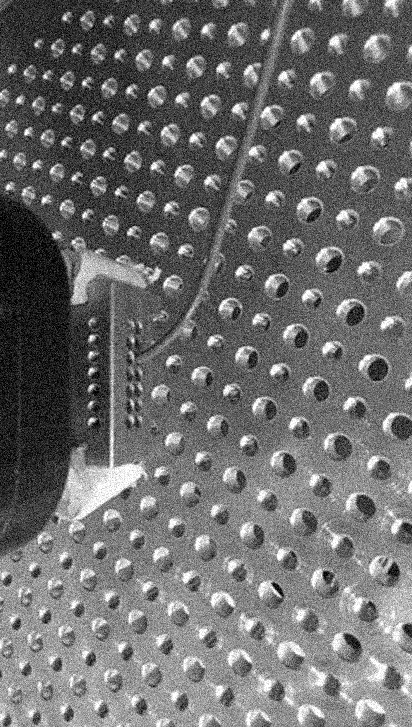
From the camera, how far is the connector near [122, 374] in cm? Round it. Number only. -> 11
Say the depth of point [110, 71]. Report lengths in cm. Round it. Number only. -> 23
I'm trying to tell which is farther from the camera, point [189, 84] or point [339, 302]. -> point [189, 84]
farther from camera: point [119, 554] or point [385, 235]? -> point [119, 554]
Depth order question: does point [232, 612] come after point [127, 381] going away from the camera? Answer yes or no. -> Yes
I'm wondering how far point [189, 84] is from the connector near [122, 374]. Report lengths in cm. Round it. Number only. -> 15
